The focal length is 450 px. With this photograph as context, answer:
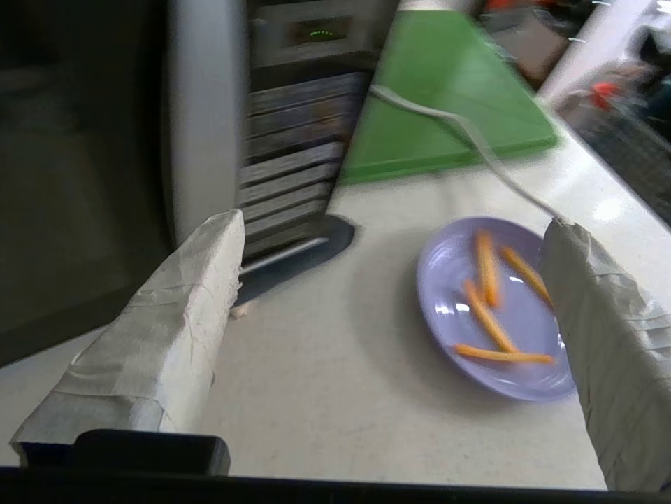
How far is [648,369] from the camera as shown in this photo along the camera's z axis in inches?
3.12

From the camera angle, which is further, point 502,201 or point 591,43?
point 591,43

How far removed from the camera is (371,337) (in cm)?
40.9

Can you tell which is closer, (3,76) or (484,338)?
(3,76)

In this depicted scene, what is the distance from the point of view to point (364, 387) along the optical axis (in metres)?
0.382

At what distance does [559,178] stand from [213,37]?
1.848 feet

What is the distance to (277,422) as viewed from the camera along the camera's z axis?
1.149 ft

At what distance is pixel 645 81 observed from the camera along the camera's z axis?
1025 millimetres

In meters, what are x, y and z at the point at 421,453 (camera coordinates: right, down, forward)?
(0.070, 0.164, 0.365)

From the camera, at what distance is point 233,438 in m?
0.337

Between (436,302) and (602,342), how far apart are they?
0.348m

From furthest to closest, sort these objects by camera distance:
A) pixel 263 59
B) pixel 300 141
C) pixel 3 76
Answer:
pixel 300 141
pixel 263 59
pixel 3 76

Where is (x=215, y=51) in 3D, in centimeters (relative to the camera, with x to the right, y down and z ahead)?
(-4.5, -7.5, 17.1)

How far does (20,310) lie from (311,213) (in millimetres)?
201

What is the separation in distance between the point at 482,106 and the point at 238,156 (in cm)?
49.0

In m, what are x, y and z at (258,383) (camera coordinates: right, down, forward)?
(-0.061, 0.105, 0.363)

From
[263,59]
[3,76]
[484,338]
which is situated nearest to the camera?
[3,76]

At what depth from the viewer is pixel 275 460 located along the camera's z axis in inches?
13.19

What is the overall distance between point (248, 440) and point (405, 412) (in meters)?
0.130

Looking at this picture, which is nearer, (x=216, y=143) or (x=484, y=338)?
(x=216, y=143)

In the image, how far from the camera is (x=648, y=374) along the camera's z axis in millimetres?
79

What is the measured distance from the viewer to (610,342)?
90 millimetres

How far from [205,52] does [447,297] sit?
1.129 feet
